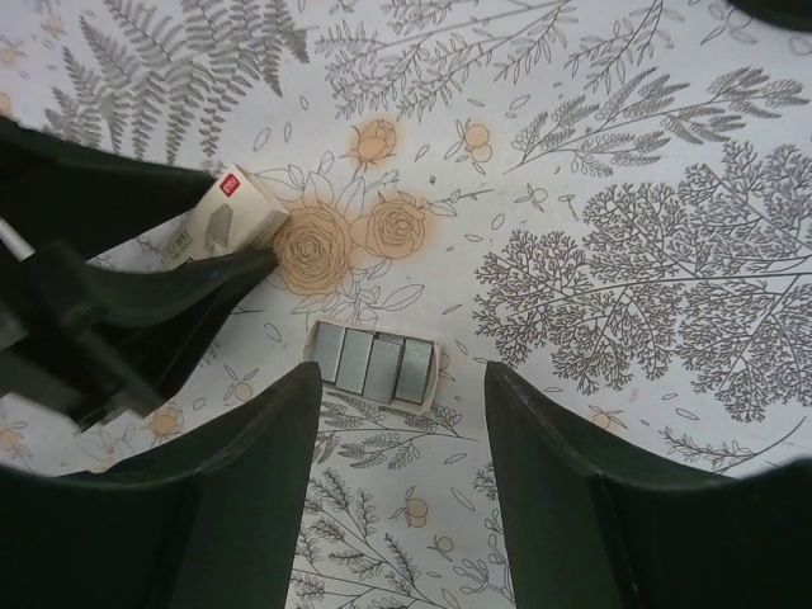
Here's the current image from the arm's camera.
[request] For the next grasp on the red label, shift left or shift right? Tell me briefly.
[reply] That's left.
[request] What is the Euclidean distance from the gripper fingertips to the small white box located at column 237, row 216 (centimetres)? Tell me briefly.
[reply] Distance is 11.7 cm.
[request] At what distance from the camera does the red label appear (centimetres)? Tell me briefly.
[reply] 21.8 cm or so.
